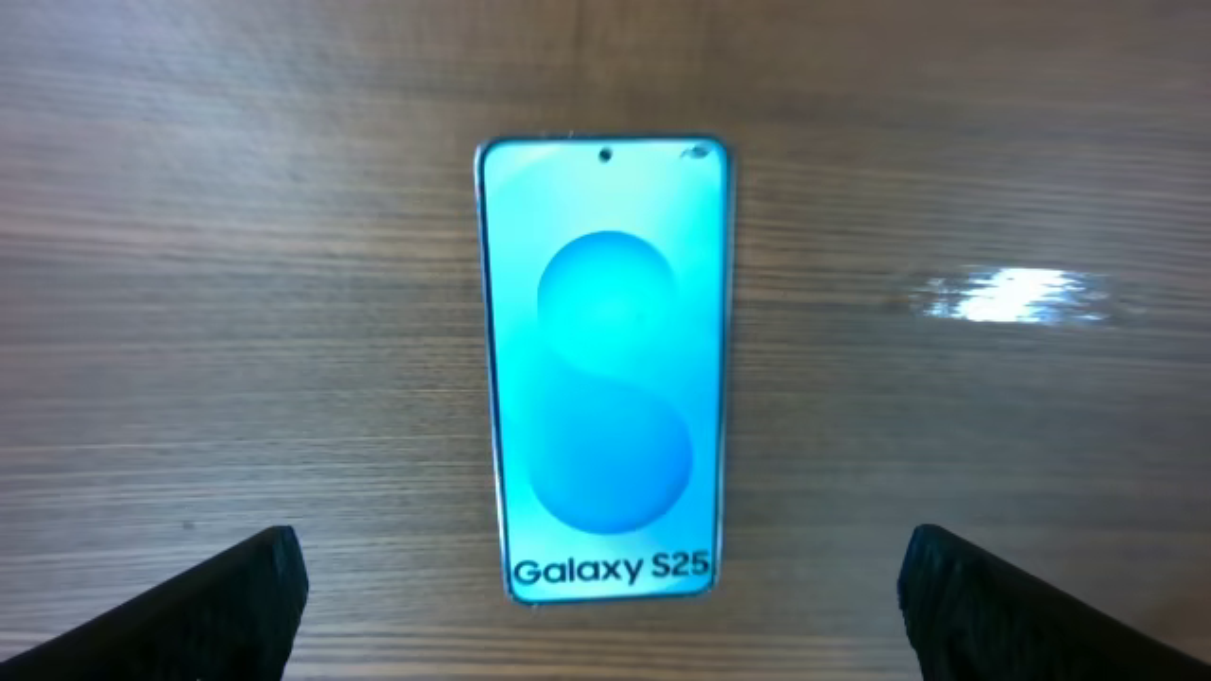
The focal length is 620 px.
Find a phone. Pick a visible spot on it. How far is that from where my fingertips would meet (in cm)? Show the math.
Where the fingertips would meet: pixel (600, 558), depth ≈ 9.5 cm
Phone: pixel (602, 207), depth ≈ 17.3 cm
Ahead = object depth − fingertip depth = 17.3 − 9.5 = 7.8 cm
Right of the fingertips ≈ 0.0 cm
Down from the fingertips ≈ -7.2 cm
Distance = √(ahead² + right² + down²) = √(7.8² + 0.0² + (-7.2)²) = 10.6 cm
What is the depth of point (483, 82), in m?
0.170
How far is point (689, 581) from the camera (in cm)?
20.2
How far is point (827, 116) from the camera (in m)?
0.181
